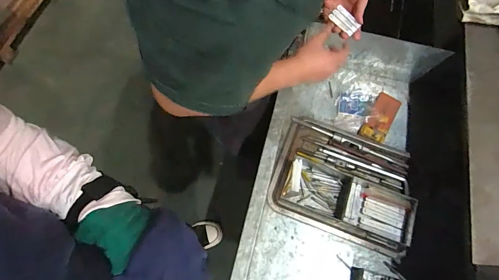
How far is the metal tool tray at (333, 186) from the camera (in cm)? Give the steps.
Edge pixels: (276, 161), (415, 212)
True size ≈ 36.3 cm
Size in the image = √((415 − 276)² + (212 − 161)²) = 148 px
Focal length ≈ 310 px
Distance = focal length × true size / size in the image = 310 × 36.3 / 148 = 76.0 cm
